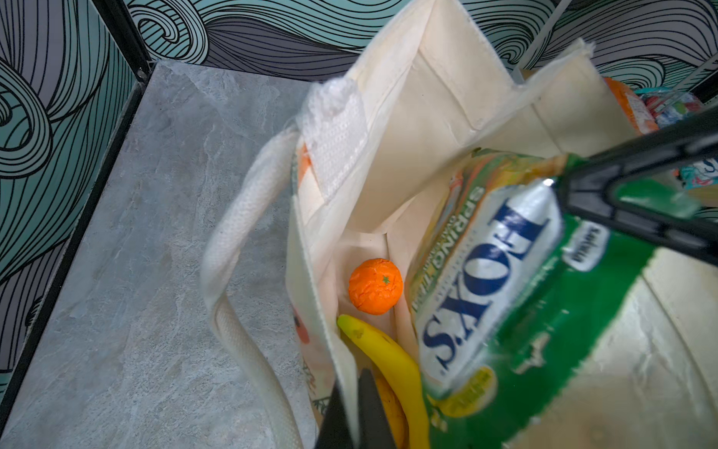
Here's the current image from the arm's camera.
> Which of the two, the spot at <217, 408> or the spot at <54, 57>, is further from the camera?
The spot at <54, 57>.
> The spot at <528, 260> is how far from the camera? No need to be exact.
11 centimeters.
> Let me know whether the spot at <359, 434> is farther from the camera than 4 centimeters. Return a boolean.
True
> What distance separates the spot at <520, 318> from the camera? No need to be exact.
11 centimeters.
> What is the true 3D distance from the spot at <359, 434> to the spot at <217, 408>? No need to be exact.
30 centimeters.
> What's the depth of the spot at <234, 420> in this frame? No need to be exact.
28 centimeters.
